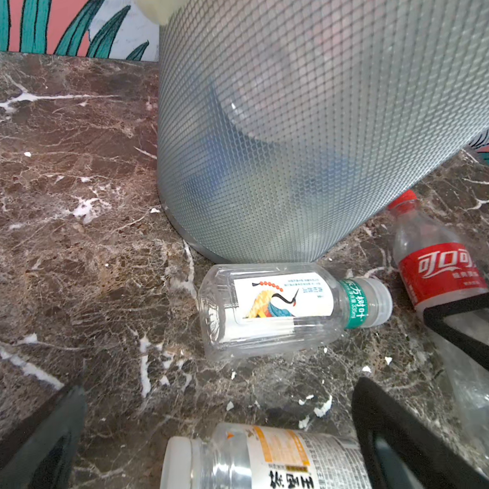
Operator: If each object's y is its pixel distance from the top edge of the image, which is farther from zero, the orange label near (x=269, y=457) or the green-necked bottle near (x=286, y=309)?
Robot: the orange label
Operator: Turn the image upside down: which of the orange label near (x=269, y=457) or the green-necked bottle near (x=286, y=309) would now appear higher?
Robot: the orange label
